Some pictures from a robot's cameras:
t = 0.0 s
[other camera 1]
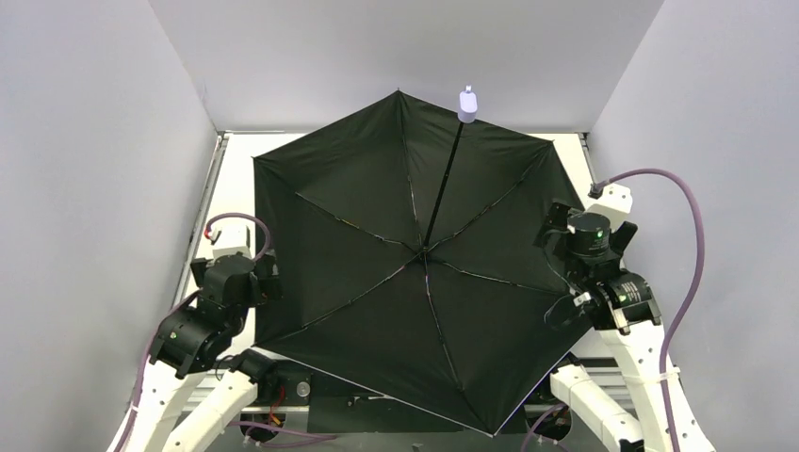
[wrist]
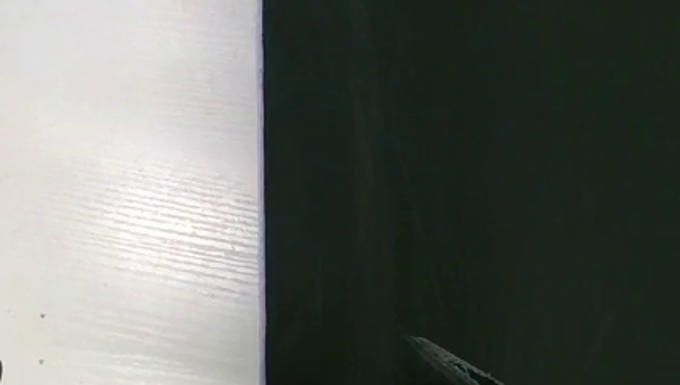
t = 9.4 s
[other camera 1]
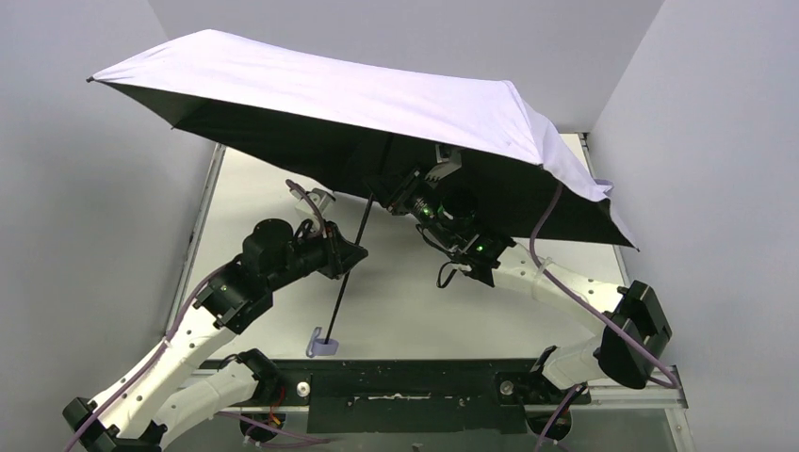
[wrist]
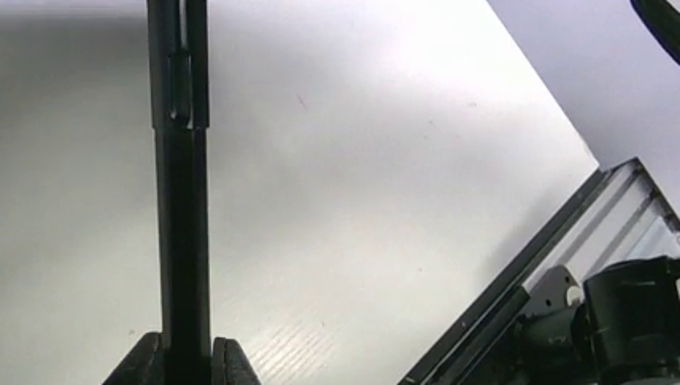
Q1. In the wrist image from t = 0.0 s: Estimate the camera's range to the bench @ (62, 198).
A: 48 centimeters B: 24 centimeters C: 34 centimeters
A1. C

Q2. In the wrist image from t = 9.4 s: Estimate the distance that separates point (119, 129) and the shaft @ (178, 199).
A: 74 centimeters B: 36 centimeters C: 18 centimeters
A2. B

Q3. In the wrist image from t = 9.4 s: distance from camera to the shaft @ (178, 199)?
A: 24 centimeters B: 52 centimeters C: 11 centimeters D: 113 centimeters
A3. C

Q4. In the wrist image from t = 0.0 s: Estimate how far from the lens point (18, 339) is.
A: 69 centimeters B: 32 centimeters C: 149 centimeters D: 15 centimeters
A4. B

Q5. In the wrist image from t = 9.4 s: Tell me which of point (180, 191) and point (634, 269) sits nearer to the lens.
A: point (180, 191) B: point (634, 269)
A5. A

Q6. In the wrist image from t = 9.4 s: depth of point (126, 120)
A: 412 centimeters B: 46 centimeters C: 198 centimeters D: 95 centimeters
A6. B

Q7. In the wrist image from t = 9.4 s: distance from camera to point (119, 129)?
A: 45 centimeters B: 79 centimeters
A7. A

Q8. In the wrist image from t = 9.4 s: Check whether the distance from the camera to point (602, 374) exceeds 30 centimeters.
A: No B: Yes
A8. B

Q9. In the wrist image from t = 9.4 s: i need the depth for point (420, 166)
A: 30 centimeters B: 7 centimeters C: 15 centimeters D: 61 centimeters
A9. D

